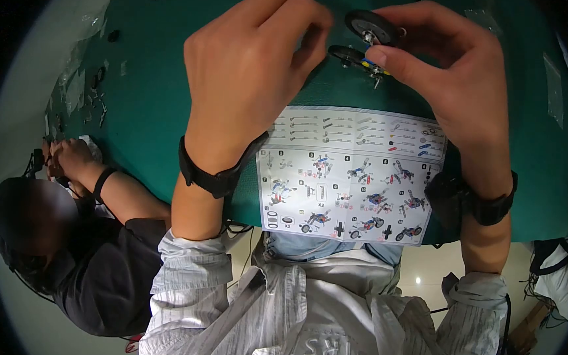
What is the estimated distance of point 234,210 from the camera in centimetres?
29.8

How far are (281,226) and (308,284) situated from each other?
5.26 inches

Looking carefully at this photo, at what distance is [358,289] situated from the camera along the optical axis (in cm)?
35.4

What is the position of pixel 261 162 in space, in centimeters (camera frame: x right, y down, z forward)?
(-2.8, -1.9, 25.3)

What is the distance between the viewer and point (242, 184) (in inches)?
10.74

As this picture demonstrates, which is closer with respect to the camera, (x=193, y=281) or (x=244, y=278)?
(x=193, y=281)

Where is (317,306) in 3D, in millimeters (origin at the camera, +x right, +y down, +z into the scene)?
(49, 195, 260)

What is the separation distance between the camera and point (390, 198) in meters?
0.219

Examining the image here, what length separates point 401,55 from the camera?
9.5 centimetres

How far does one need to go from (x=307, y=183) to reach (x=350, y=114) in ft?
0.317

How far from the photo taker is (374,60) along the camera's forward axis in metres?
0.112

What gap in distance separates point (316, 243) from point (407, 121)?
0.290 metres

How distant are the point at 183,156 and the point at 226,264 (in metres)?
0.202

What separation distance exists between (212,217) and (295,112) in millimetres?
163

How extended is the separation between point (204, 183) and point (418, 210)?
24.8 cm

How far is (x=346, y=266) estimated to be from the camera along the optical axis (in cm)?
36.8

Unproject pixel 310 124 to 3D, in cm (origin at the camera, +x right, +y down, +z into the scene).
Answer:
(2.9, -5.9, 22.0)

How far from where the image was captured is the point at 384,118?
0.194m

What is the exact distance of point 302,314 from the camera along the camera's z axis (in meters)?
0.232
